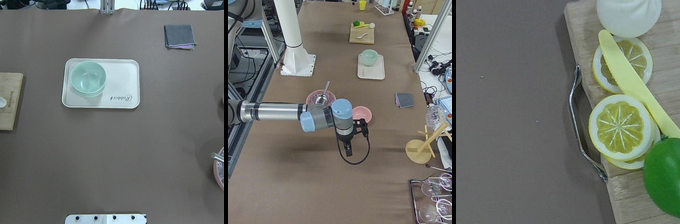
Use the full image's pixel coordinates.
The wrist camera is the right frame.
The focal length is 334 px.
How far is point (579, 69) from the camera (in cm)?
33.1
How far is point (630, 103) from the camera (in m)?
0.308
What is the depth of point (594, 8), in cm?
33.3
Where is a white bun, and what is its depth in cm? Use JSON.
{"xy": [629, 3], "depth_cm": 29.7}
